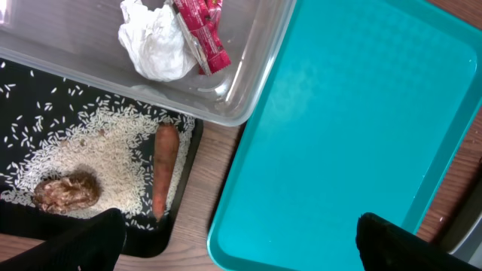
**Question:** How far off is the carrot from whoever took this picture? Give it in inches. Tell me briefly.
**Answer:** Roughly 11 inches from the viewpoint.

